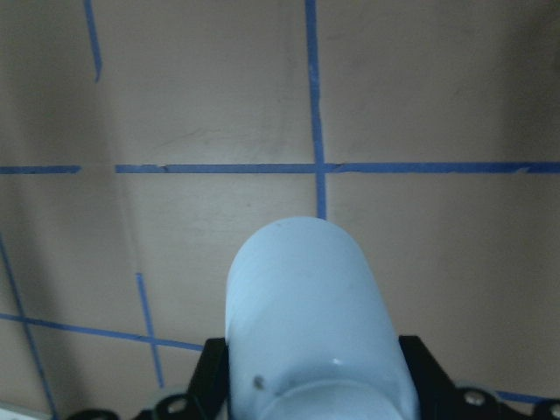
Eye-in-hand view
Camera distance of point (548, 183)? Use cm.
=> 34.0 centimetres
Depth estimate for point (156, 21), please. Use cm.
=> 41.8 centimetres
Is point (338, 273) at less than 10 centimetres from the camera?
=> No
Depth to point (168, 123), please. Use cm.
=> 45.1 centimetres
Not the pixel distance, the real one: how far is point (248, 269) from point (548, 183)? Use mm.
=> 302 millimetres
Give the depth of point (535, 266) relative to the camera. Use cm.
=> 36.3 centimetres
